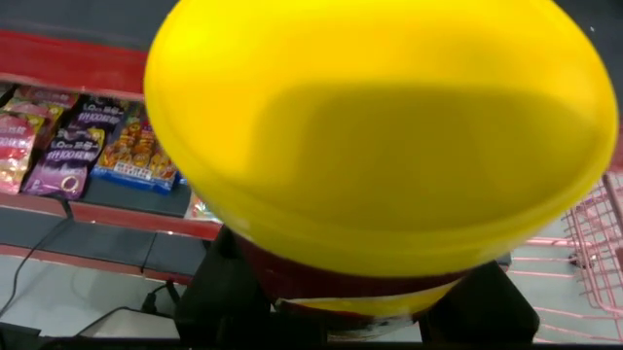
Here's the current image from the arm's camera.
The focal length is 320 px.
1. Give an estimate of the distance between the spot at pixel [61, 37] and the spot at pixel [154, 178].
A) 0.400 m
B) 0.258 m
A
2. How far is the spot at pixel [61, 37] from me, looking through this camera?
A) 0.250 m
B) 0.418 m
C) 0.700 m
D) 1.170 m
A
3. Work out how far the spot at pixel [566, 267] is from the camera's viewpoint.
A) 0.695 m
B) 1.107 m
B
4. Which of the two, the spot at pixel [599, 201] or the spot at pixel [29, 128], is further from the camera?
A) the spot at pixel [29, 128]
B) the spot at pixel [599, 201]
A
